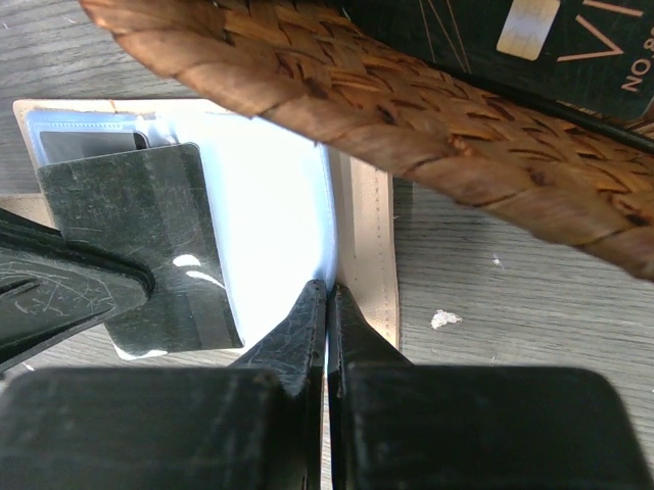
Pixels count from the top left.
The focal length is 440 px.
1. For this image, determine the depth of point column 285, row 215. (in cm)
I'd say 14.6 cm.
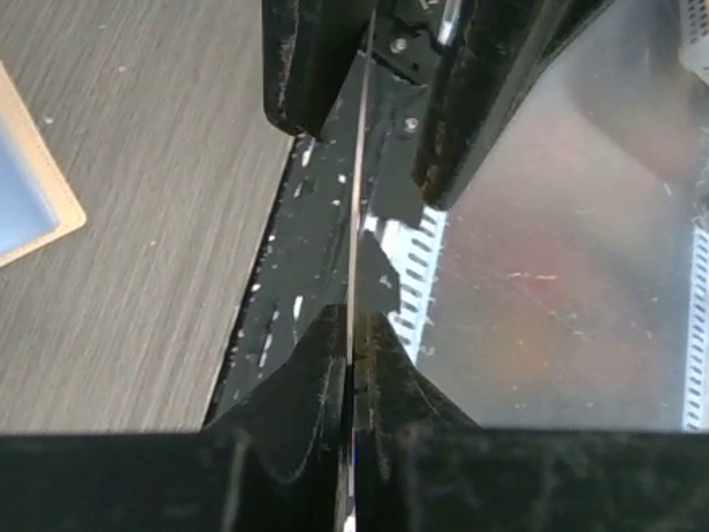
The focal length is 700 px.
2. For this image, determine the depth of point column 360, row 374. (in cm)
I'd say 10.2 cm.
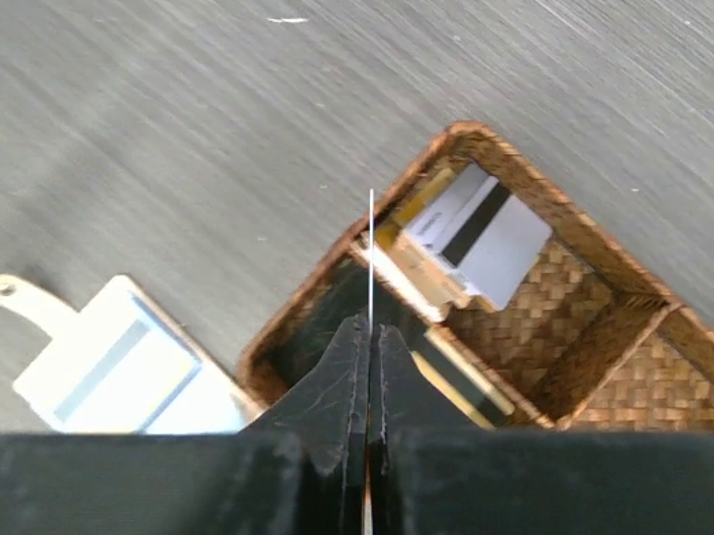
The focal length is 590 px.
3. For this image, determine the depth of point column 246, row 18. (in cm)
I'd say 39.9 cm.
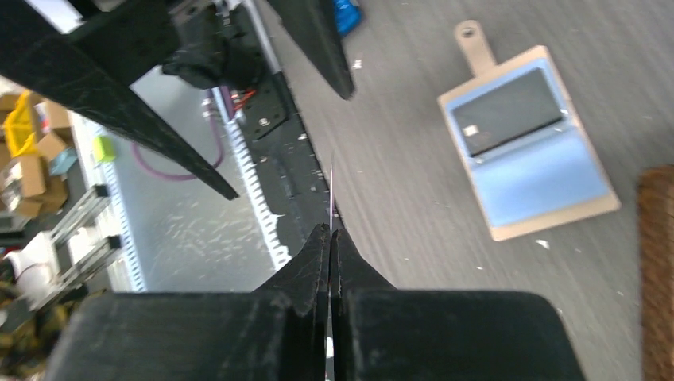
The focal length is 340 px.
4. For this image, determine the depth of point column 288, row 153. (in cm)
I'd say 47.3 cm.
